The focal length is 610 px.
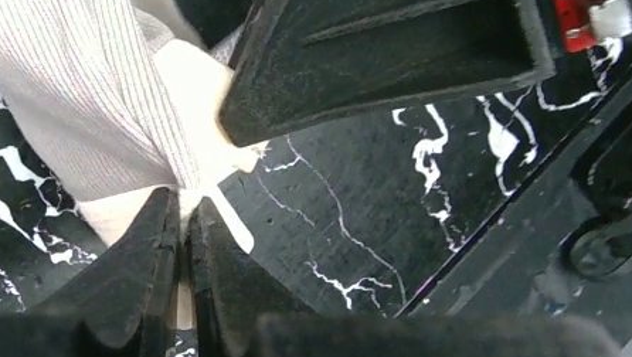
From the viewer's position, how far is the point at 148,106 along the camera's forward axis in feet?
0.434

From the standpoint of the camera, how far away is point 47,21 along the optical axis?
0.434 feet

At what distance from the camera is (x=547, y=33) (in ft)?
0.455

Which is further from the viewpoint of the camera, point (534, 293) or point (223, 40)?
point (534, 293)

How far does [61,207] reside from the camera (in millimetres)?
206

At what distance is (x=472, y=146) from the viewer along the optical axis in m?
0.298

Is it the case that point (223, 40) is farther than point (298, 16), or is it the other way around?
point (223, 40)

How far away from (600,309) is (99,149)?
0.302 metres

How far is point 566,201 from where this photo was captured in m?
0.338

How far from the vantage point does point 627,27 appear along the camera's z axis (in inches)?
5.19

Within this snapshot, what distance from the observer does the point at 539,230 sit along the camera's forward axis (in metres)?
0.331

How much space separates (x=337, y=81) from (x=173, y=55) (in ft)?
0.151

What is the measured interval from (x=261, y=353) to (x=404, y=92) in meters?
0.127

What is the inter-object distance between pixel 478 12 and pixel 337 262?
0.147 m

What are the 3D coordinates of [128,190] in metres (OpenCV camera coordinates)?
(-0.048, 0.003, 0.152)

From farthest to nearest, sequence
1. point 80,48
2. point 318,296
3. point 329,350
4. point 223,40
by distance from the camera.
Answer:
1. point 318,296
2. point 223,40
3. point 80,48
4. point 329,350

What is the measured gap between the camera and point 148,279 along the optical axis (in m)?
0.089

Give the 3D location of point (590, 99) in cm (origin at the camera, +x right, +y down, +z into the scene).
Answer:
(13.3, -4.0, 33.2)

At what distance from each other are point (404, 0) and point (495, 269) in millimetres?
207

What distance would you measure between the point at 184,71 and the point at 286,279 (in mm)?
121

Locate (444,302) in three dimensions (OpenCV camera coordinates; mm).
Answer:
(57, 57, 308)

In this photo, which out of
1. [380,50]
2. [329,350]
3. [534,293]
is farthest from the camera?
[534,293]
